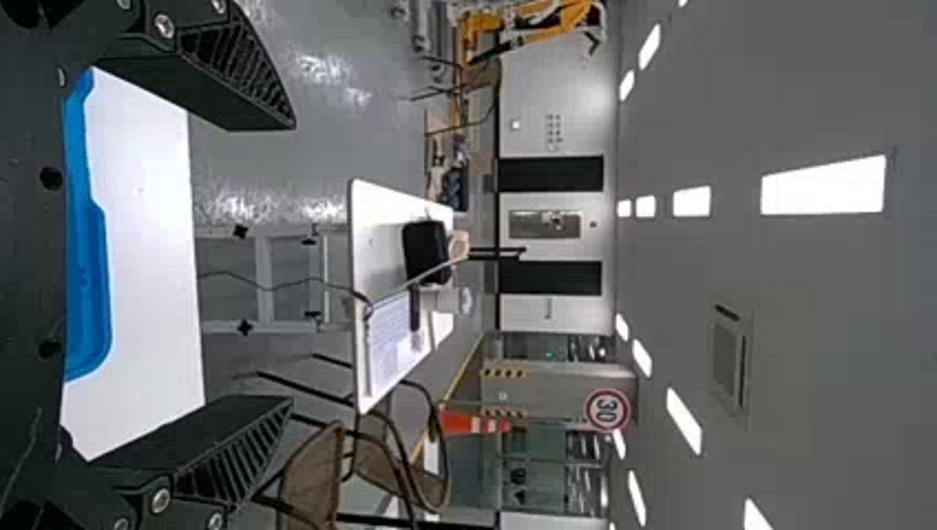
quick one: x, y, z of the orange cone from the camera in millimeters? axes x right, y down, z forward. -> (-83, 1616, 4756)
so where's the red-rimmed round sign relative to the camera? x, y, z please, in millimeters, axes x right, y down, z forward. -> (1369, 1397, 4754)
